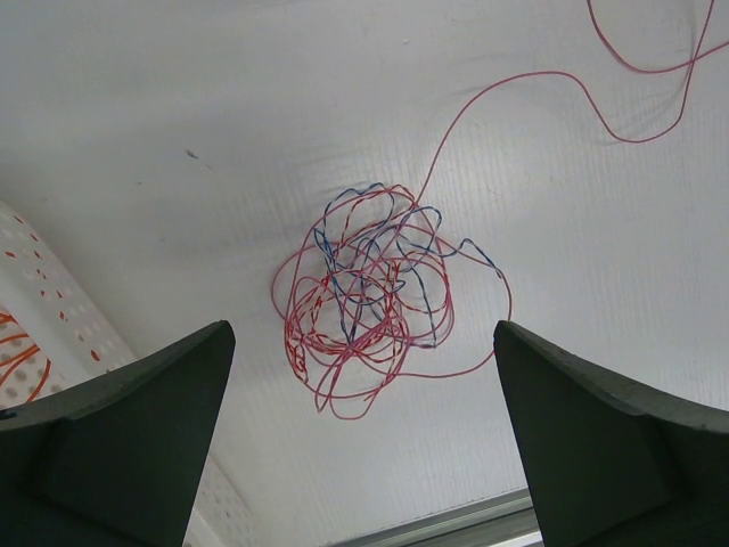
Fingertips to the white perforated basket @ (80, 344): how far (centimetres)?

13.5 cm

